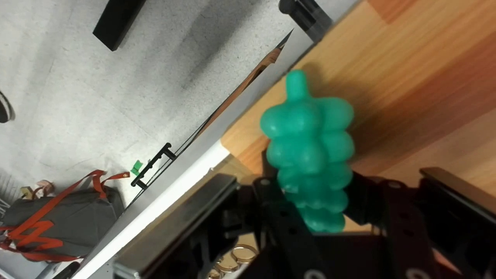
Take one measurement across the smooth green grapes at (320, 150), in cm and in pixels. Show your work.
True span ≈ 4.1 cm
Edges: (266, 152), (354, 150)
Span in pixels = sqrt((354 - 266)^2 + (152 - 150)^2) = 88 px
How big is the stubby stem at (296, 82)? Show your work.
True span ≈ 1.4 cm
Edges: (296, 70), (298, 100)
Span in pixels = sqrt((298 - 296)^2 + (100 - 70)^2) = 30 px
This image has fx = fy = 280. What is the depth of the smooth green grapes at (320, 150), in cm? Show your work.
Distance from the camera = focal length * true span / span in pixels = 280 * 4.1 / 88 = 13.0 cm
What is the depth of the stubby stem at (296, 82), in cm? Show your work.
Distance from the camera = focal length * true span / span in pixels = 280 * 1.4 / 30 = 13.1 cm
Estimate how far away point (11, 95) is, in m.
1.038
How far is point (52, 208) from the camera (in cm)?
104.1
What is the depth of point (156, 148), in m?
1.015
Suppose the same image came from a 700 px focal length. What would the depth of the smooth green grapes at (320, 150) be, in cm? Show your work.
Distance from the camera = focal length * true span / span in pixels = 700 * 4.1 / 88 = 32.6 cm
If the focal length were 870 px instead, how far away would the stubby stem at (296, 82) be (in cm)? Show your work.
Distance from the camera = focal length * true span / span in pixels = 870 * 1.4 / 30 = 40.6 cm
